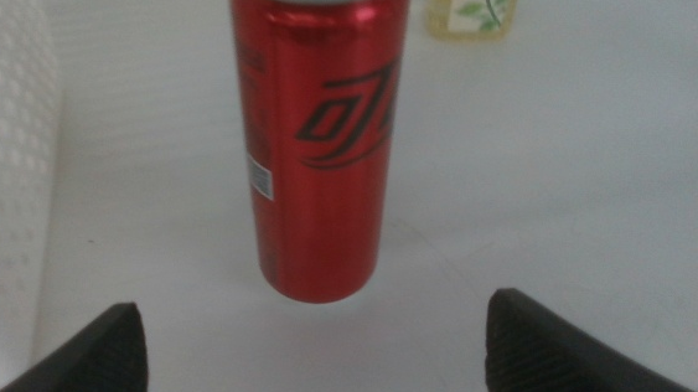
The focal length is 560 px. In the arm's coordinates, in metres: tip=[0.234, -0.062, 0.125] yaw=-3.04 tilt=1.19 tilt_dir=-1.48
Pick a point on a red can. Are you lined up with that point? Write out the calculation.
Red can: pixel (320, 132)
Spot straight below the gripper: below the image
Gap right in the image ≈ 0.004 m
Gap up in the image ≈ 0.078 m
Image right, in the arm's axes = (cos(yaw), sin(yaw)) = (cos(-3.04), sin(-3.04)) = (-0.995, -0.101)
Image up, in the arm's axes = (-sin(yaw), cos(yaw)) = (0.101, -0.995)
Move = gap right * image right + gap up * image up = 0.004 * (-0.995, -0.101) + 0.078 * (0.101, -0.995) = (0.004, -0.078) m
Target = tip + move = (0.234, -0.062) + (0.004, -0.078) = (0.238, -0.140) m
Distance to move = sqrt(0.004^2 + (-0.078)^2) = 0.078 m
Lined up (within 0.02 m)? 0.078 >= 0.02, so no
